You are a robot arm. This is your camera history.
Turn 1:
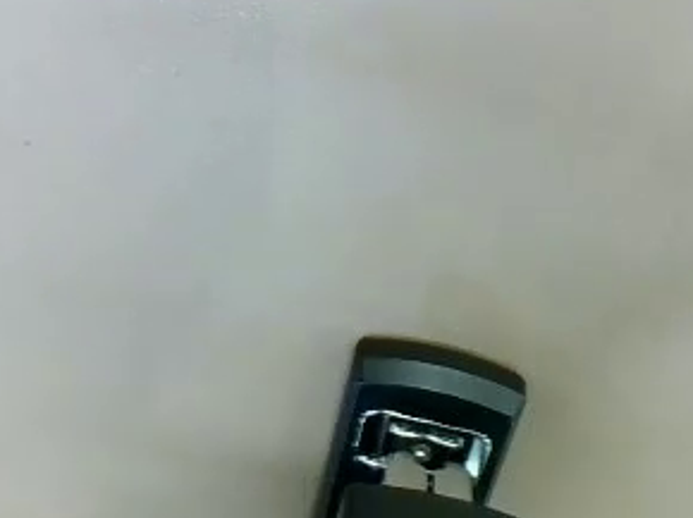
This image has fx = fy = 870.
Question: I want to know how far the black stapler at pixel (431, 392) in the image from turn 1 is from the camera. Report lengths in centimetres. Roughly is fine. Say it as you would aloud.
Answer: fifteen centimetres

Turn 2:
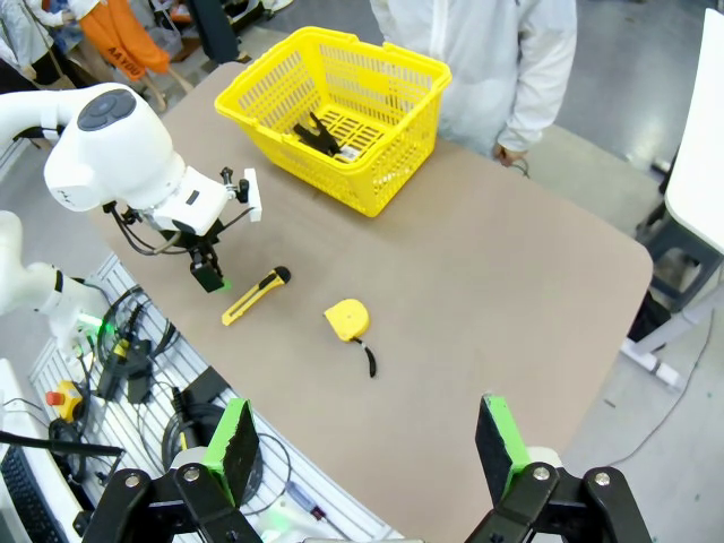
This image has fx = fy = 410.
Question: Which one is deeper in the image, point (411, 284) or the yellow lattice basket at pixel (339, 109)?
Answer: the yellow lattice basket at pixel (339, 109)

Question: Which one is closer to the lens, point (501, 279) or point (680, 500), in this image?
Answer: point (501, 279)

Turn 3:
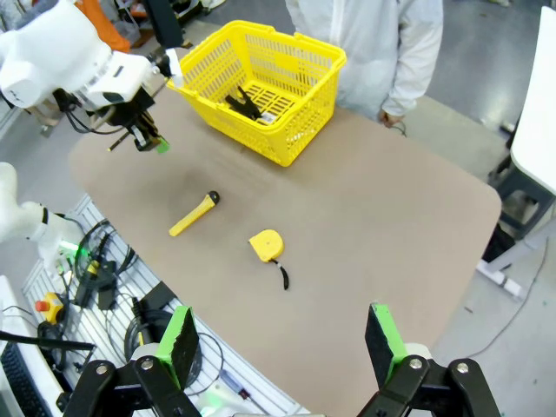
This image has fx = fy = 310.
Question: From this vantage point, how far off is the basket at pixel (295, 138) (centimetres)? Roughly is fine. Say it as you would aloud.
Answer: sixty-four centimetres

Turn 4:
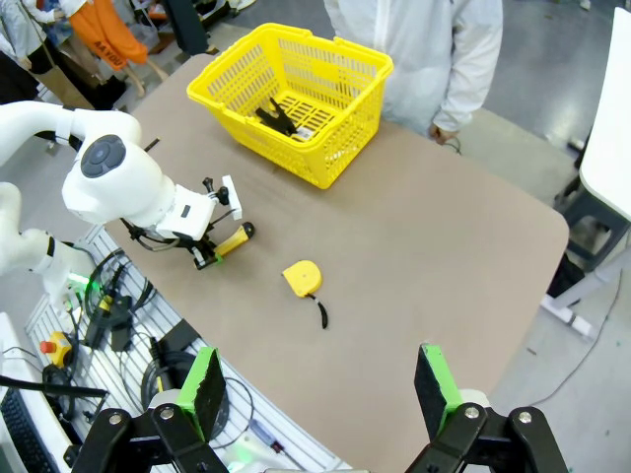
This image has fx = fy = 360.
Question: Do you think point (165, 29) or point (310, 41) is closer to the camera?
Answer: point (310, 41)

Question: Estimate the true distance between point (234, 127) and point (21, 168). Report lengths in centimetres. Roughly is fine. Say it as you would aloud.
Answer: three hundred fifty centimetres

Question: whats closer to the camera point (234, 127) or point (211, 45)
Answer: point (234, 127)

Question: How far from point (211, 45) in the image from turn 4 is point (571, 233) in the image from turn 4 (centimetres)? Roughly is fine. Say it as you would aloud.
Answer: two hundred ninety-two centimetres

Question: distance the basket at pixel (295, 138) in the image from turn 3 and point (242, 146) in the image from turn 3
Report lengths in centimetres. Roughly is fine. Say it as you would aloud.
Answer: eighteen centimetres

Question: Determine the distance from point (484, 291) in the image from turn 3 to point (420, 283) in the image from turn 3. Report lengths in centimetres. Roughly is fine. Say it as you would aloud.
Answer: one hundred fifteen centimetres

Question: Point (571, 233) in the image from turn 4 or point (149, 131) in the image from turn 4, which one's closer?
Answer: point (149, 131) in the image from turn 4

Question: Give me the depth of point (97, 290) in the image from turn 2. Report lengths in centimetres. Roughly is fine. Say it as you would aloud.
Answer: ninety-three centimetres

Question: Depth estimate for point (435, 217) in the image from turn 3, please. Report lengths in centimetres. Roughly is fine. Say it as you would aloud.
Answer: sixty centimetres

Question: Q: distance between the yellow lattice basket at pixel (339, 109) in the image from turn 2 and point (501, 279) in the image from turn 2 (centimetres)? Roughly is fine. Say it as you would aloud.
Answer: fifty centimetres

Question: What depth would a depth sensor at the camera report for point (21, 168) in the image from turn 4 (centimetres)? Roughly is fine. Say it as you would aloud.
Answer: two hundred sixty-nine centimetres

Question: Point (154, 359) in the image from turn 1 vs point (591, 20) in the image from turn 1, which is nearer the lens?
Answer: point (591, 20) in the image from turn 1

